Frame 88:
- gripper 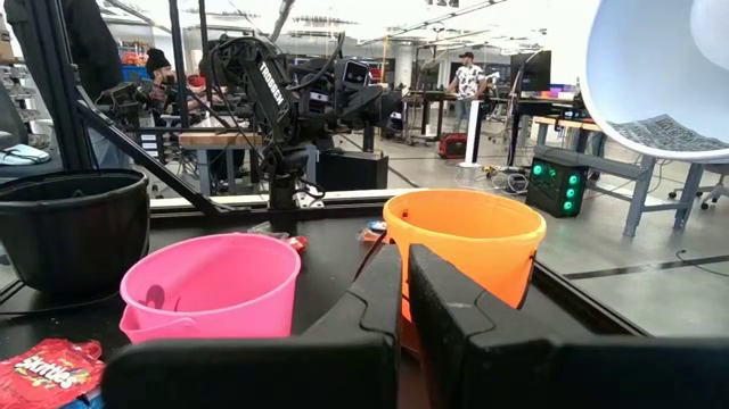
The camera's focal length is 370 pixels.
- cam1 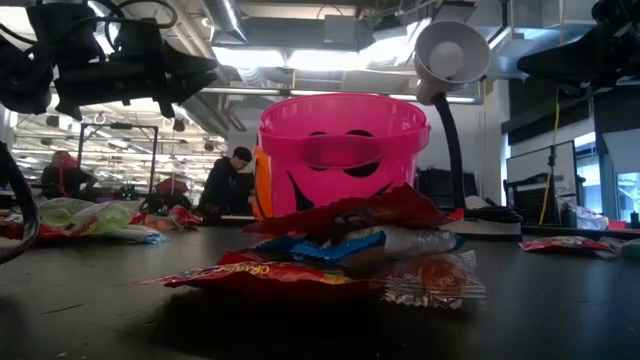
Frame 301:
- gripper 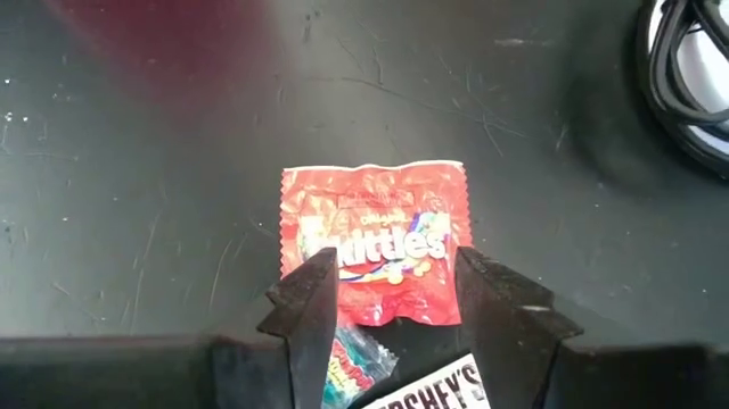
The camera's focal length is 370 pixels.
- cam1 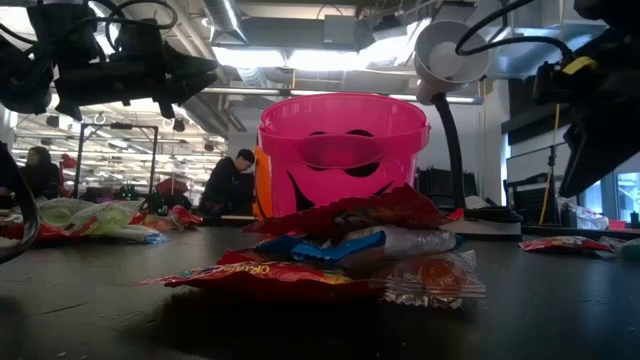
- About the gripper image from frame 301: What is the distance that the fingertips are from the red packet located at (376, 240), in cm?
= 4.8
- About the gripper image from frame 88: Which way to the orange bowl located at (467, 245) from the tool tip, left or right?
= right
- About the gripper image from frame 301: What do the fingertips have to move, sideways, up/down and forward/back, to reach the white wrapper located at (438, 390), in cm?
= 2.1 to the right, 7.4 down, 2.2 forward
